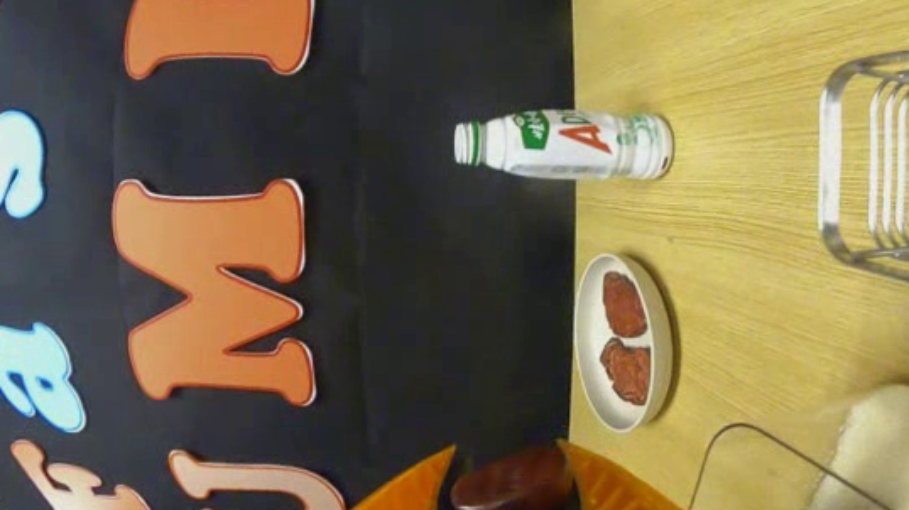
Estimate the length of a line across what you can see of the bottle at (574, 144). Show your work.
Real span ≈ 17.2 cm
Edges: (455, 144), (671, 144)
Span in the image = 671 - 455 = 216 px
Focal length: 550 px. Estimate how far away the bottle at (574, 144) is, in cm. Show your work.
Distance from the camera = focal length × real span / span in the image = 550 × 17.2 / 216 = 43.8 cm
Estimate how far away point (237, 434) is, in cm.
76.8
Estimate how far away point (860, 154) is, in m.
0.232
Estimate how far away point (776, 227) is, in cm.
31.2
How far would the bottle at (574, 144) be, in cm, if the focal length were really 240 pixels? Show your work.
Distance from the camera = focal length × real span / span in the image = 240 × 17.2 / 216 = 19.1 cm
